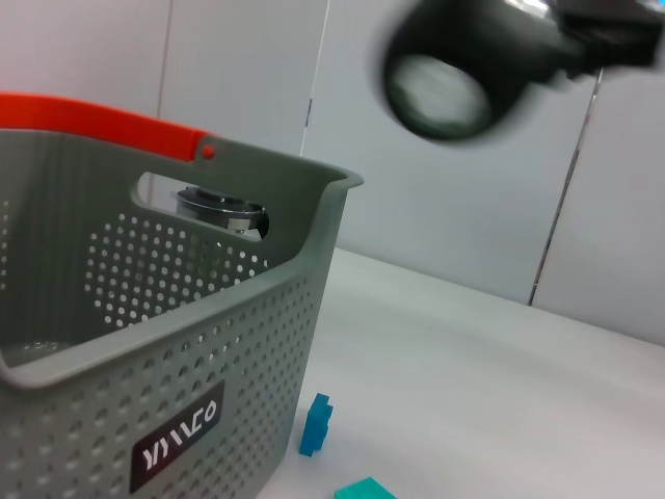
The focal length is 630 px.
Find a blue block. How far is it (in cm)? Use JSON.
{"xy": [319, 413], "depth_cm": 42.9}
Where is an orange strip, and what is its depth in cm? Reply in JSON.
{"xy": [28, 111], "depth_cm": 43.8}
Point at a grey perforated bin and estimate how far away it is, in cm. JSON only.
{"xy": [116, 285], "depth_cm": 47.4}
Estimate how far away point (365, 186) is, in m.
0.95
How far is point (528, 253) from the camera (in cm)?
86.4
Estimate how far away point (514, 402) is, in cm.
58.0
